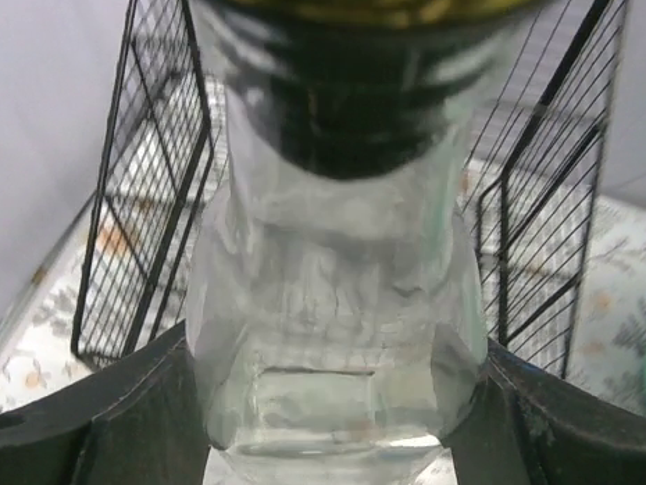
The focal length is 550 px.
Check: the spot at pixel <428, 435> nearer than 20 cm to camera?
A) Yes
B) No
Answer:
A
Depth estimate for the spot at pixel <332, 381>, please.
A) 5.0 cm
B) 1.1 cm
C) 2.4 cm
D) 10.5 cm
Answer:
D
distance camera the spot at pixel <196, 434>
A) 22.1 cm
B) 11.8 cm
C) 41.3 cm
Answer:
B
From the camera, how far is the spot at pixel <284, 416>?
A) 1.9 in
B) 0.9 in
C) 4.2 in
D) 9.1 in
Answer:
C
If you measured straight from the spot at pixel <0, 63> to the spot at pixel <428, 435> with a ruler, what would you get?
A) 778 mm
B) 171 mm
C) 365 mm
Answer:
C
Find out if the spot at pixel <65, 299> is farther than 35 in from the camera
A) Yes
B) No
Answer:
B
